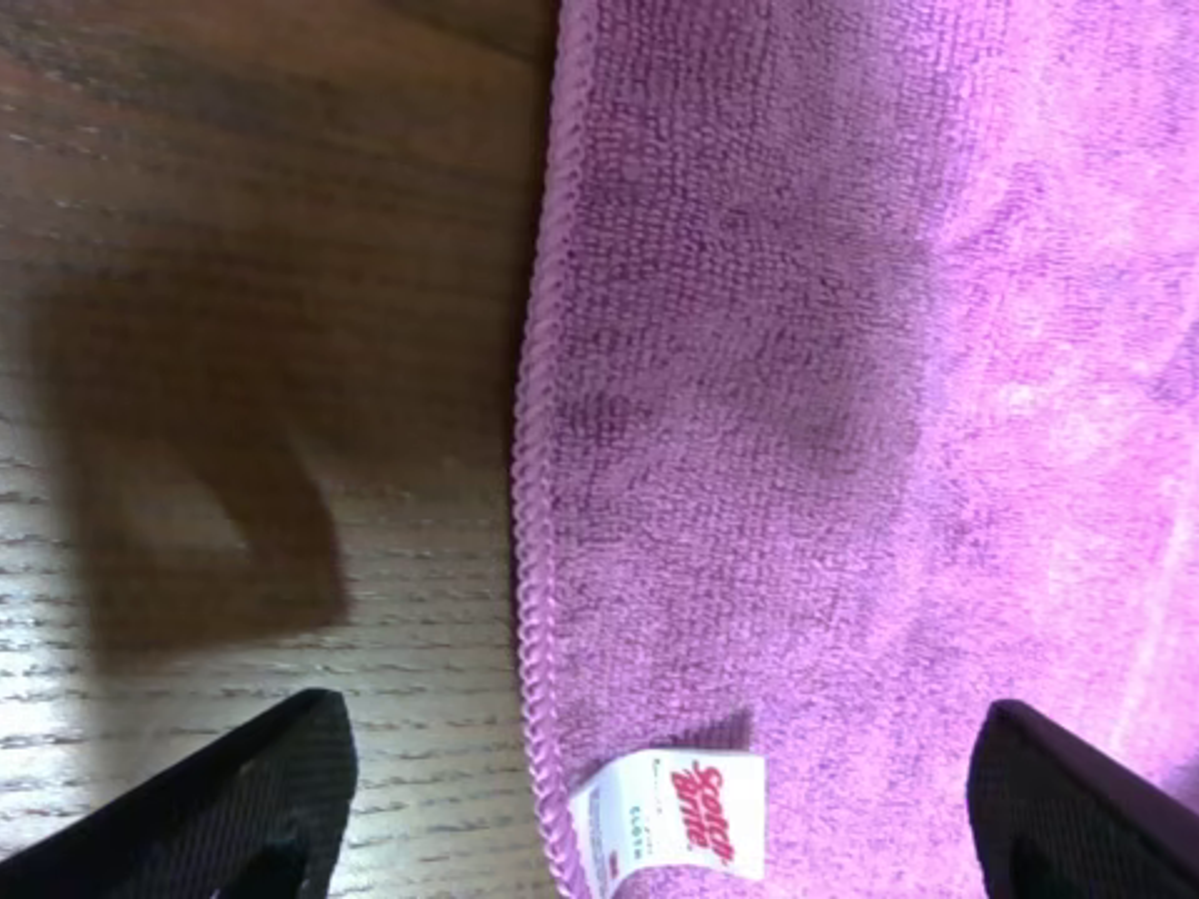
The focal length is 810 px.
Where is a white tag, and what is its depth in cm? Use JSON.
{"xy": [668, 810], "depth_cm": 12.9}
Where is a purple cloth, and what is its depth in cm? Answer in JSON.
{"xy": [985, 398], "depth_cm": 14.8}
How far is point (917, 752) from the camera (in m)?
0.159
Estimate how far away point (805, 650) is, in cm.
14.2
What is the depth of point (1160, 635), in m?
0.181
